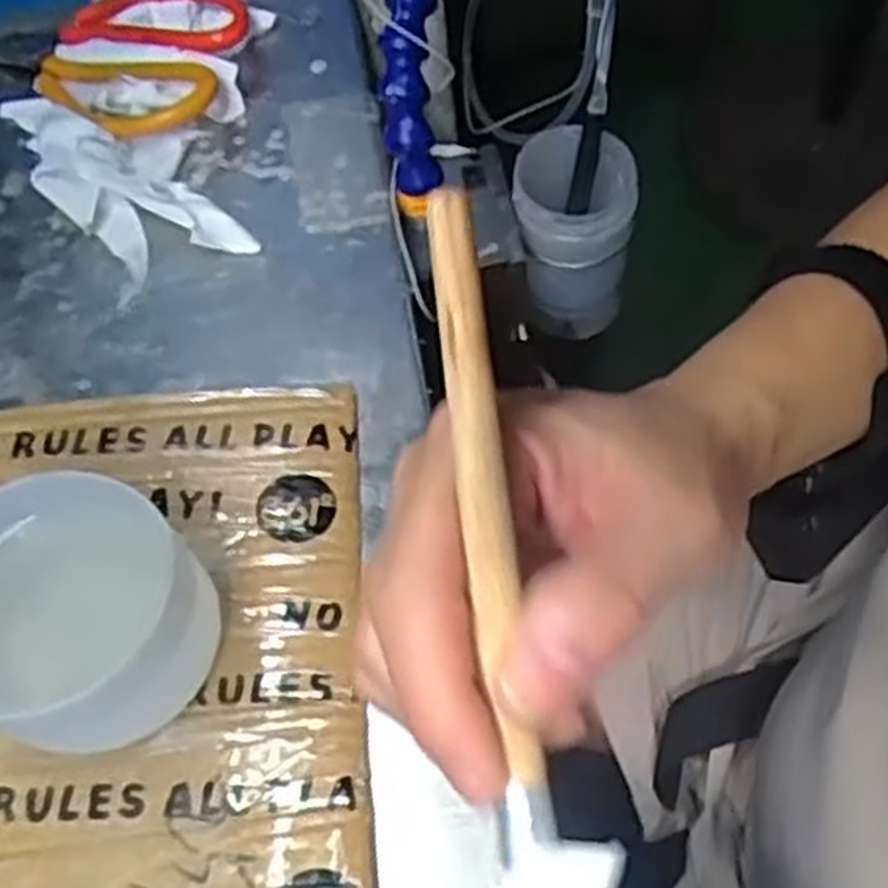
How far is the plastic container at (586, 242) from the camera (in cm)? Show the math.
Opposite edges: (571, 123), (571, 339)
Actual size ~ 13.6 cm
Size in pixels = 339 - 123 = 216 px
Focal length ~ 1050 px
Distance = focal length * actual size / size in pixels = 1050 * 13.6 / 216 = 66.1 cm
